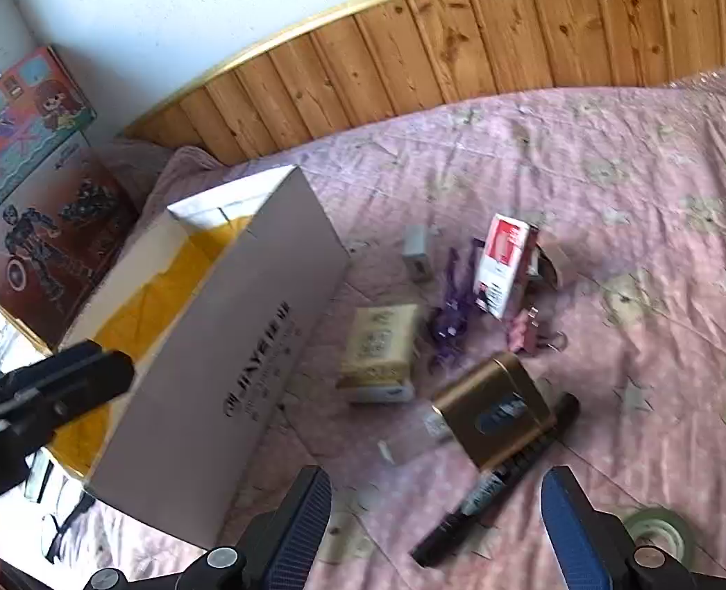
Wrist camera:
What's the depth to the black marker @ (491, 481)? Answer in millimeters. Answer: That's 211 millimeters.
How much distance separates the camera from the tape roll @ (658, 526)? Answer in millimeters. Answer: That's 154 millimeters.
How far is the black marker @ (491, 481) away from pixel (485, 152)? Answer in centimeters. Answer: I get 40.8 centimeters.
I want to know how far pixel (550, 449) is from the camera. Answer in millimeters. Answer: That's 218 millimeters.
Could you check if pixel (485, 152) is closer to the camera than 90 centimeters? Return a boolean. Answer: true
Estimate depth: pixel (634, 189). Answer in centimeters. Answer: Roughly 34.4 centimeters from the viewpoint.
